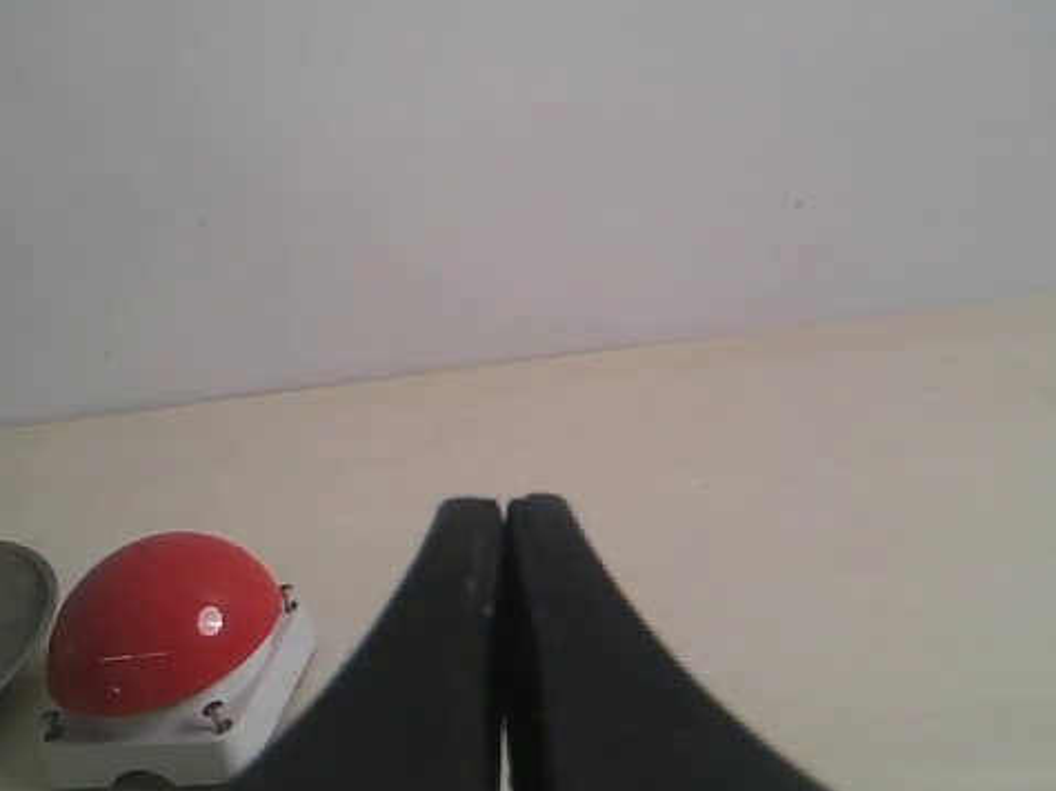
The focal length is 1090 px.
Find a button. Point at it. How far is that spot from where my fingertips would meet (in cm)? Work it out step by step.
Where the fingertips would meet: at (506, 581), depth ≈ 12.0 cm
Button: at (158, 623), depth ≈ 40.9 cm
Forward = object depth - fingertip depth = 40.9 - 12.0 = 28.9 cm
Right of the fingertips ≈ -12.5 cm
Down from the fingertips ≈ 9.6 cm
Total distance = √(forward² + right² + down²) = √(28.9² + (-12.5)² + 9.6²) = 32.9 cm
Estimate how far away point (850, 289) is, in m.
0.676
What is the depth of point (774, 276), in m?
0.676
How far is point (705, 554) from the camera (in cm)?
49.4
